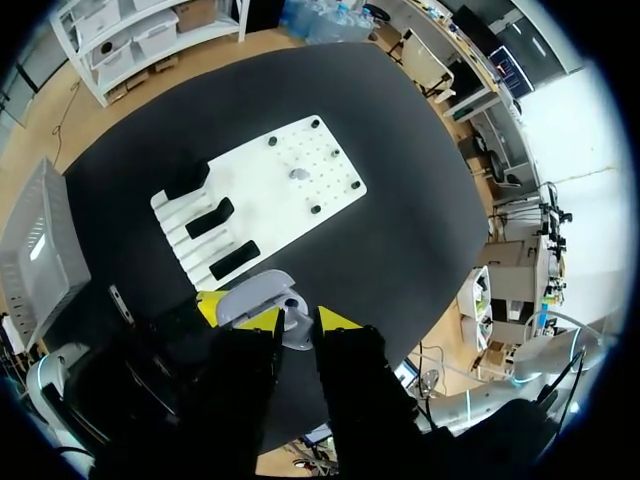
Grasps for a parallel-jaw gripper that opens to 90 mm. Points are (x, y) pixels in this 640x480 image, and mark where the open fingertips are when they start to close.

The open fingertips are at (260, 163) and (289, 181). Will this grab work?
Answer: No

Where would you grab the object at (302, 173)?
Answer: [[282, 170], [311, 186]]

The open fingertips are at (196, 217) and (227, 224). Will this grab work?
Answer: No

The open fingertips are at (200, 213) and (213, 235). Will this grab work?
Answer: Yes

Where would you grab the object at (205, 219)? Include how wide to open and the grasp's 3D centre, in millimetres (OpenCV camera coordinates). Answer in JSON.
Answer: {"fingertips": [[204, 207], [220, 235]], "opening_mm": 43, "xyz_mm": [-123, -16, 253]}

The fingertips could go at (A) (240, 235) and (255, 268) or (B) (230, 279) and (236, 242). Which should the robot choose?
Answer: A

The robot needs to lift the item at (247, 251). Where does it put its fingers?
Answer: [[226, 245], [243, 274]]

